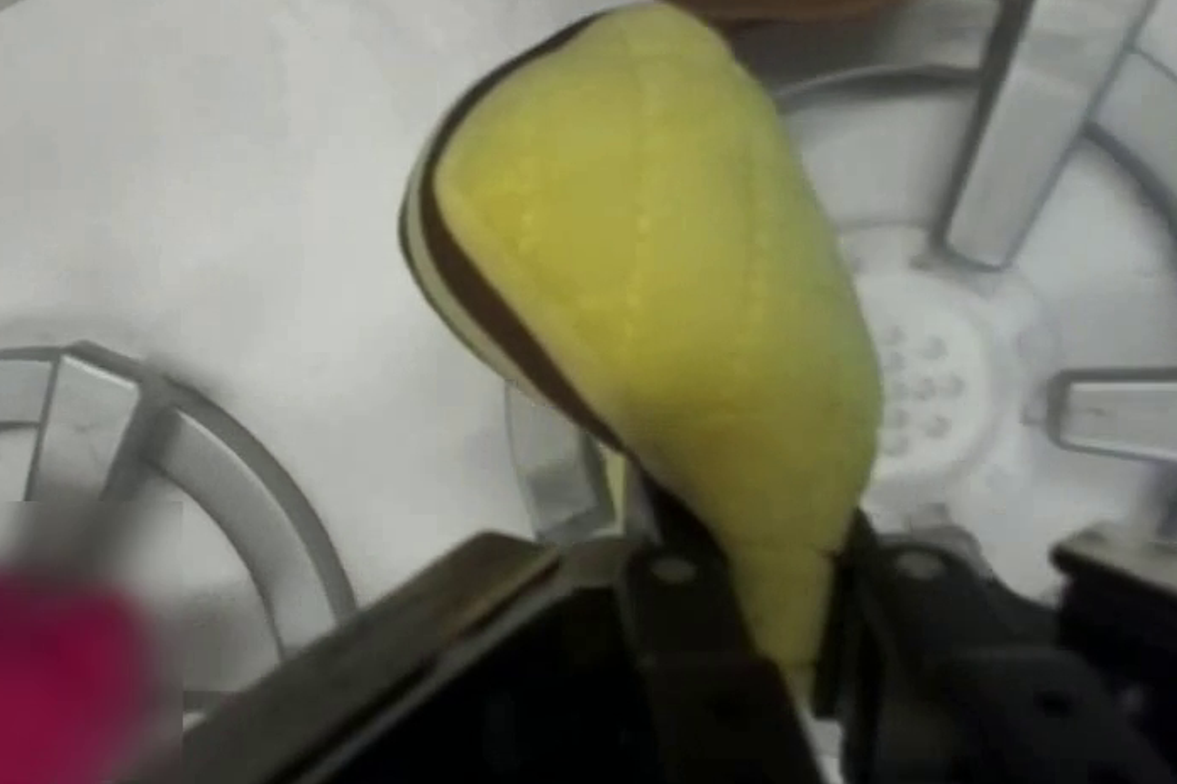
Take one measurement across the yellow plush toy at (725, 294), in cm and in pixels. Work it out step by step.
Real size ≈ 3.8 cm
Opposite edges: (585, 429), (817, 206)
Size in pixels = √((817 - 585)² + (429 - 206)²) = 322 px
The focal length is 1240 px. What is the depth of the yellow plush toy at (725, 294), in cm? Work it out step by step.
Depth = focal length × real size / size in pixels = 1240 × 3.8 / 322 = 14.6 cm
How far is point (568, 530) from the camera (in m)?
0.225
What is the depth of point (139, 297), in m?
0.248
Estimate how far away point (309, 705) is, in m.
0.104
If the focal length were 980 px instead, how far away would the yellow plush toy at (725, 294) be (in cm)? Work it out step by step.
Depth = focal length × real size / size in pixels = 980 × 3.8 / 322 = 11.6 cm
